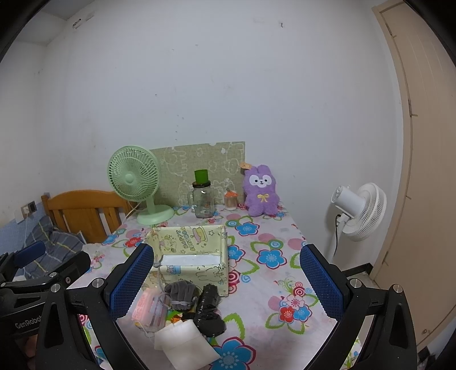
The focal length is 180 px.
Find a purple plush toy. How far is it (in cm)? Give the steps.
Position in the image: (262, 199)
Opposite edges: (245, 192), (275, 189)
Span in the image = √((275 − 245)² + (192 − 189)²) = 30 px
Physical span ≈ 12.2 cm
Distance = focal length × physical span ÷ span in the image = 180 × 12.2 ÷ 30 = 73.2 cm
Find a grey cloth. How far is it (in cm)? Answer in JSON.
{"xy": [181, 292], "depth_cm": 27.7}
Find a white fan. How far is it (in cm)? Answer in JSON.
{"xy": [363, 208], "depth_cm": 61.3}
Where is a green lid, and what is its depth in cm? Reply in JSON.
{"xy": [201, 176], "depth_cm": 66.0}
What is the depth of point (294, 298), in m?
0.305
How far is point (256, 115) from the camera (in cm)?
70.1
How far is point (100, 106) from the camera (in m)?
0.659
